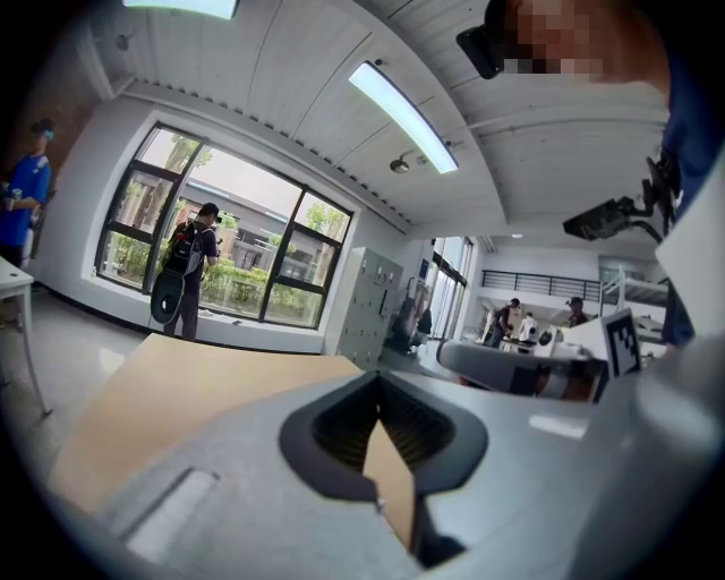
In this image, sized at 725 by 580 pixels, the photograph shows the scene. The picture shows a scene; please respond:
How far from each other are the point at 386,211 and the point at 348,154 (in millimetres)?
1203

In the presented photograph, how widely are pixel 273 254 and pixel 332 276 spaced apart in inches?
37.69

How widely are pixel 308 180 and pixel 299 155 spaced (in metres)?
0.386

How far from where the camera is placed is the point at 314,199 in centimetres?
239.6

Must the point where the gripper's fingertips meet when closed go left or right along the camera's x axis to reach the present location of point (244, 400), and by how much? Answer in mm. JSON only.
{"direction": "left", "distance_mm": 372}

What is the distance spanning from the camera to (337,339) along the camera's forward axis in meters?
2.209

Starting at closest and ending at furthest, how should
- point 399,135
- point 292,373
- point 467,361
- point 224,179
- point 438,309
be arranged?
point 467,361 < point 292,373 < point 399,135 < point 224,179 < point 438,309

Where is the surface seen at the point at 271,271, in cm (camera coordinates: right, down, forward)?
(-134.6, -21.9, 214.3)

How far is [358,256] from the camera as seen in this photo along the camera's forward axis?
2.323m

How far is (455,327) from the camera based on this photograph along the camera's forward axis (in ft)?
16.086

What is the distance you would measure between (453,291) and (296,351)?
450.8cm

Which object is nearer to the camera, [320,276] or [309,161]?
[309,161]

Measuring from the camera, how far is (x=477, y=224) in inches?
88.70

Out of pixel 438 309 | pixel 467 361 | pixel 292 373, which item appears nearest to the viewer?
pixel 467 361

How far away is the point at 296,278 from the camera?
2.415 meters

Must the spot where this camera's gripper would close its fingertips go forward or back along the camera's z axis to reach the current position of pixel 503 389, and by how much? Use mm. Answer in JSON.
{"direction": "back", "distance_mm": 24}

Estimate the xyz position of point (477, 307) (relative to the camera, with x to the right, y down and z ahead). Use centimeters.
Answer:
(354.3, 67.0, 501.2)

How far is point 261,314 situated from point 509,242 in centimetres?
690.7

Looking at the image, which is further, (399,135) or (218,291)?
(218,291)

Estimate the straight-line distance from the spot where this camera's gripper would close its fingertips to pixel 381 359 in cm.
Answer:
322.1

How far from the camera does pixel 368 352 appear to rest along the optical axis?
2533mm

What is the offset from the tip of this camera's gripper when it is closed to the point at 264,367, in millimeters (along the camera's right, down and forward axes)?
(-432, 273, 477)

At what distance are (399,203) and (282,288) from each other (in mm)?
2297

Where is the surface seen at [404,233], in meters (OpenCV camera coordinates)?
(0.719, -1.075, 3.300)

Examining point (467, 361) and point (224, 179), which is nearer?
point (467, 361)

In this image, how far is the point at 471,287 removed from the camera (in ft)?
15.991

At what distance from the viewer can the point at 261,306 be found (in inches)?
83.22
